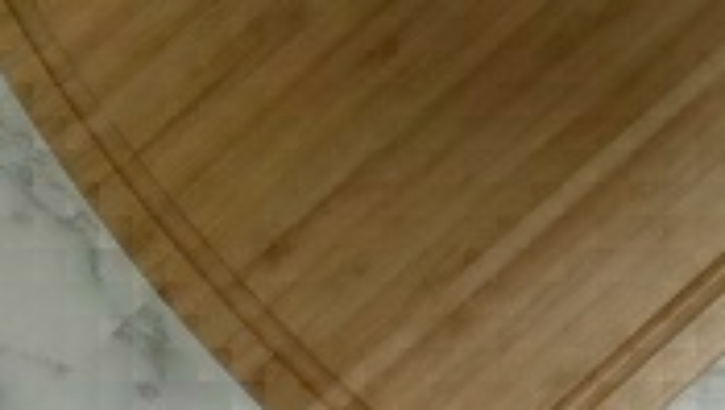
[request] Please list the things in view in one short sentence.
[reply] A wooden board with a groove near its edge rests on a pale, marble-patterned surface.
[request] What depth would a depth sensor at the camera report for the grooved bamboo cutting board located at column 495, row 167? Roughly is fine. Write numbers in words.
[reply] four hundred twenty-nine millimetres
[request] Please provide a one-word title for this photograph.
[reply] Woodgrain
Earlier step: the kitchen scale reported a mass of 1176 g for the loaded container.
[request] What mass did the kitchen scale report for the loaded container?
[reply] 1176 g
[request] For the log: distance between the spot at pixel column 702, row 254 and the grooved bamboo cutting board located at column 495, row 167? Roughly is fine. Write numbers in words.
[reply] seventy-five millimetres
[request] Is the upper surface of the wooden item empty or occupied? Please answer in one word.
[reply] Empty
